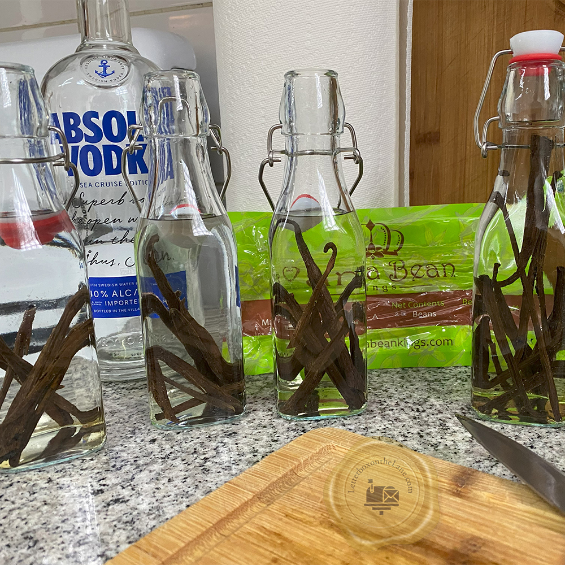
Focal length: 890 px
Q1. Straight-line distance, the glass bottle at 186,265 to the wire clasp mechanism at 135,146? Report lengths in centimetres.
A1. 8

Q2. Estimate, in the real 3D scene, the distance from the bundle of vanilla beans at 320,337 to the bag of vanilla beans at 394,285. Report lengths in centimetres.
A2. 8

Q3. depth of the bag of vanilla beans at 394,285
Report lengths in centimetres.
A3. 54

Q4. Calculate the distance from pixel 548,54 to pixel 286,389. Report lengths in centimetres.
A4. 22

